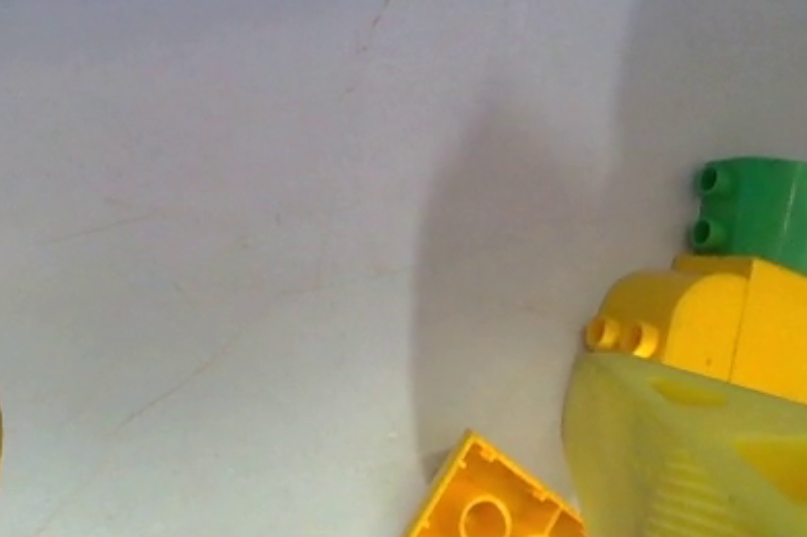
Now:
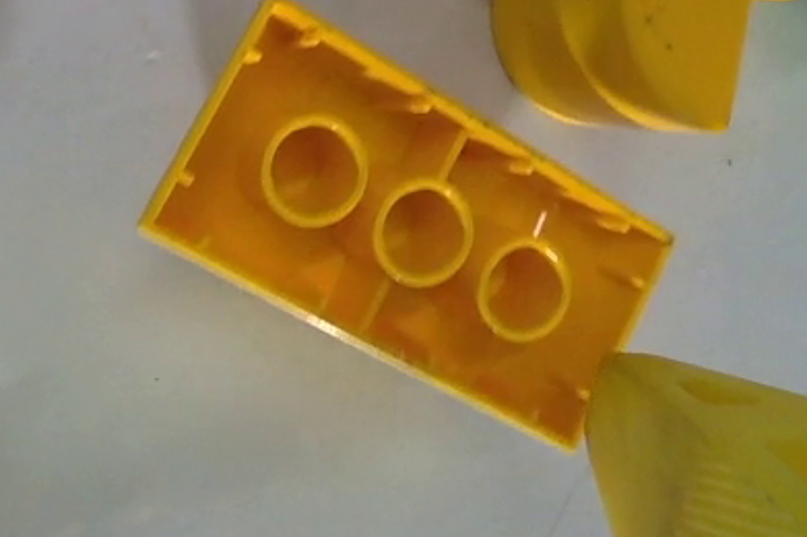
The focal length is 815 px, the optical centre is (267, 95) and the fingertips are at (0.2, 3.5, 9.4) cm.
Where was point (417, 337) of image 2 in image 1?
out of view
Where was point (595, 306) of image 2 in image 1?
out of view
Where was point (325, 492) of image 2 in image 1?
out of view
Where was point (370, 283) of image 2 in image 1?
out of view
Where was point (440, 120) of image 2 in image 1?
[549, 502]
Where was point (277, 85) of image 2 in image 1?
[470, 478]
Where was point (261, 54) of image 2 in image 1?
[466, 463]
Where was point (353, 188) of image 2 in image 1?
[503, 536]
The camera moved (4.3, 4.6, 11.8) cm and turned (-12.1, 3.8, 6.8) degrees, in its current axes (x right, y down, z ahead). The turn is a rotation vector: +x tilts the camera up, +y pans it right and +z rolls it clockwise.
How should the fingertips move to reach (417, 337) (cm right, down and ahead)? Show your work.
Same point in image 1: out of view, so can't triangulate
Depth by eye ≈ 10.4 cm
Right of the camera = (x - centre x) · depth / focal length = (417 - 267) · 10.4 / 815 = 1.9 cm
Down from the camera = (y - centre y) · depth / focal length = (337 - 95) · 10.4 / 815 = 3.1 cm
Offset = (right, down, depth) - fingertips = (1.9, 3.1, 10.4) - (0.2, 3.5, 9.4) = (1.7, -0.4, 1.0) cm
Between the fingers? maybe
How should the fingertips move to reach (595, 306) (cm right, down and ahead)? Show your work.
Same point in image 1: out of view, so can't triangulate
Depth by eye ≈ 10.8 cm
Right of the camera = (x - centre x) · depth / focal length = (595 - 267) · 10.8 / 815 = 4.3 cm
Down from the camera = (y - centre y) · depth / focal length = (306 - 95) · 10.8 / 815 = 2.8 cm
Offset = (right, down, depth) - fingertips = (4.3, 2.8, 10.8) - (0.2, 3.5, 9.4) = (4.1, -0.7, 1.4) cm
Between the fingers? no
